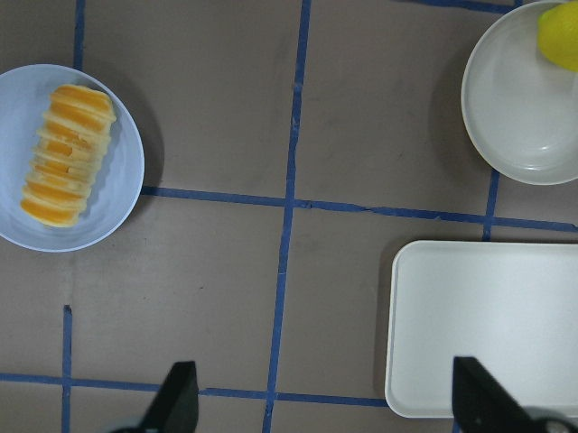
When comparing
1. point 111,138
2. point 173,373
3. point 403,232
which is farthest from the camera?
point 403,232

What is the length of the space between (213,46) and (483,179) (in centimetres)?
34.3

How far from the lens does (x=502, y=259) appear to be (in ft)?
1.646

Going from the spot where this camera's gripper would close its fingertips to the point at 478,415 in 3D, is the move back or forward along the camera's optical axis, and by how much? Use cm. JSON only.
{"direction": "back", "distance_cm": 3.5}

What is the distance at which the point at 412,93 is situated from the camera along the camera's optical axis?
18.74 inches

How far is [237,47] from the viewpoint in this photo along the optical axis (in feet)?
1.518

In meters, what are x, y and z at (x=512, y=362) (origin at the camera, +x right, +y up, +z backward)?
(0.274, -0.181, -0.518)

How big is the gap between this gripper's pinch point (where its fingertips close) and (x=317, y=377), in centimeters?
38.2

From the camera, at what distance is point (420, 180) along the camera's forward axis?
19.24 inches

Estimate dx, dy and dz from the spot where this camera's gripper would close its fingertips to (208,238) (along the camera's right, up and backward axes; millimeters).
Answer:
(-108, 32, -328)

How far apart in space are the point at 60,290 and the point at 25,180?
0.137m

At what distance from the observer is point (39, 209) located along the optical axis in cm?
43.1

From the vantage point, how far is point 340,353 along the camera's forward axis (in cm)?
51.2

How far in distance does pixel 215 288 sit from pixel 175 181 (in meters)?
0.133

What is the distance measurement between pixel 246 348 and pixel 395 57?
14.99 inches

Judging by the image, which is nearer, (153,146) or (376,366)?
(153,146)

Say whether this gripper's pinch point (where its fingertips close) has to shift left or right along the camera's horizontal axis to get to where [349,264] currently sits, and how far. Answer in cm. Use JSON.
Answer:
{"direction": "right", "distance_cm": 5.7}

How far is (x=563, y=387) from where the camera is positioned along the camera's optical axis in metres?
0.525

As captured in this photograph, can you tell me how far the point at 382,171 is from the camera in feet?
1.595

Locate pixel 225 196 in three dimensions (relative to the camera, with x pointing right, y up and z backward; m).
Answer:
(-0.075, 0.023, -0.483)

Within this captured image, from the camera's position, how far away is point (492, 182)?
49.2 cm

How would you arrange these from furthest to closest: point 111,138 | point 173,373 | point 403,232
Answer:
1. point 403,232
2. point 111,138
3. point 173,373

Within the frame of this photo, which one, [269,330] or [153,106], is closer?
[153,106]

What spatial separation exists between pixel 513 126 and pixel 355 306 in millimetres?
277

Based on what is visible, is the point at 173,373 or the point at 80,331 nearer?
the point at 173,373

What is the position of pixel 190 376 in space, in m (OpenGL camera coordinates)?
(-0.033, -0.052, -0.136)

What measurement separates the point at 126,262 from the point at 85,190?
0.095 m
